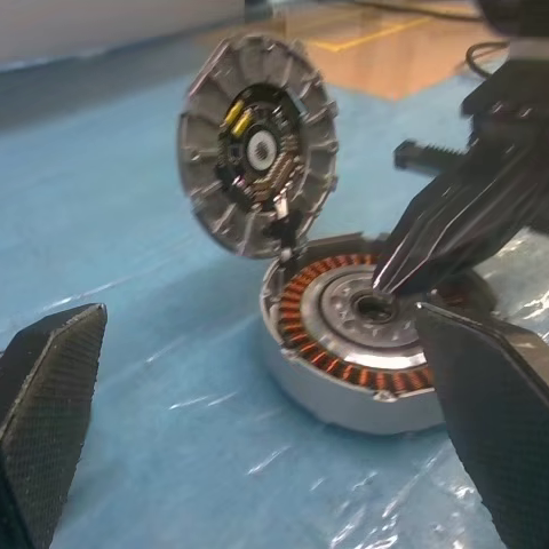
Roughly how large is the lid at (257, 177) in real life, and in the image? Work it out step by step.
Actual size ≈ 8.8 cm
Edge pixels: (257, 36), (257, 257)
Size in pixels = 257 - 36 = 221 px
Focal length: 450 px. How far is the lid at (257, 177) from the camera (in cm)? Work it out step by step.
Depth = focal length · actual size / size in pixels = 450 · 8.8 / 221 = 17.9 cm
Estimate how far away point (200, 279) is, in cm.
24.8
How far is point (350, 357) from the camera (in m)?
0.171
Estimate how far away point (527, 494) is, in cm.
6.8
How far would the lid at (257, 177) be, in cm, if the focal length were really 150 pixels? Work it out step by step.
Depth = focal length · actual size / size in pixels = 150 · 8.8 / 221 = 6.0 cm
